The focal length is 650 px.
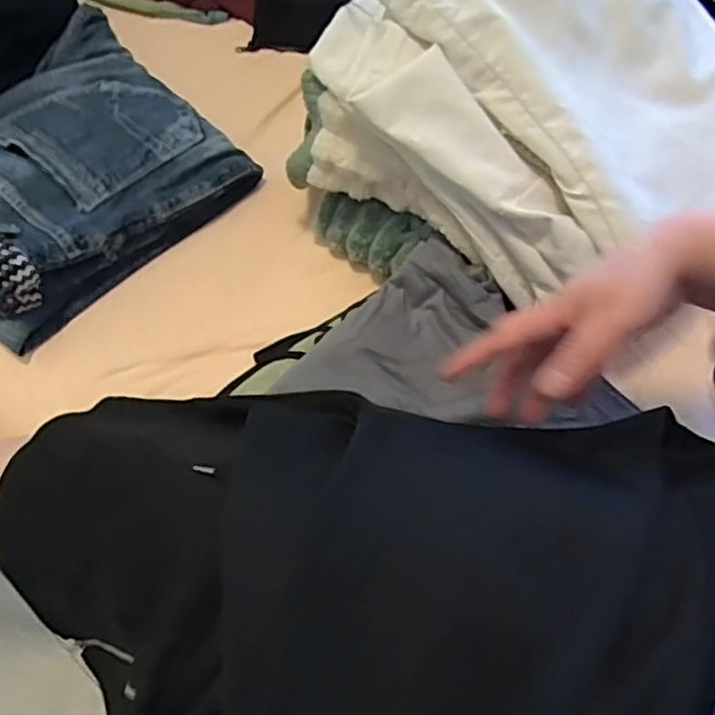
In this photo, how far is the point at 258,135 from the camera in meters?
0.78

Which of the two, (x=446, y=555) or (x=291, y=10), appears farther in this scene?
(x=291, y=10)

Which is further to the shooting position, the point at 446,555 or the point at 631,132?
the point at 631,132

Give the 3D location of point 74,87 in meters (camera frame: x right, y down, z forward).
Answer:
(-0.305, -0.290, 0.720)

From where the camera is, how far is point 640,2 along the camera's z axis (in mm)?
556

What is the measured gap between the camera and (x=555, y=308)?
403 millimetres

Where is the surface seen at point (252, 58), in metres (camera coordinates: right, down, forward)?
(-0.130, -0.368, 0.829)

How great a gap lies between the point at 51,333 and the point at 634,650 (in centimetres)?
57.8

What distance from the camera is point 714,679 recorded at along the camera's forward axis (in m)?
0.30

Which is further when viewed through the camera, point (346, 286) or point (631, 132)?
point (346, 286)

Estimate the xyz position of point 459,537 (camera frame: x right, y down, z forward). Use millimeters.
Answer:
(58, 102, 364)

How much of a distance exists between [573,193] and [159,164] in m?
0.41

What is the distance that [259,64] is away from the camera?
82.9 centimetres

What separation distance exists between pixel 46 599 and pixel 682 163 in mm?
621

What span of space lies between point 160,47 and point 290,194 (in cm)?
30.0

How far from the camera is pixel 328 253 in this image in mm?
681

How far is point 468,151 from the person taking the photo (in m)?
0.51

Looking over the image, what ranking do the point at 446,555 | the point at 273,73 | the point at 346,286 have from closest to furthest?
the point at 446,555, the point at 346,286, the point at 273,73

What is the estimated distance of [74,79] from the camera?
0.72 m

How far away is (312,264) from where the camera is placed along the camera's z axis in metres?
0.68

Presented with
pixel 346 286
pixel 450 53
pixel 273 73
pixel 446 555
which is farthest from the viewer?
pixel 273 73

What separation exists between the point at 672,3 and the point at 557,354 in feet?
1.22
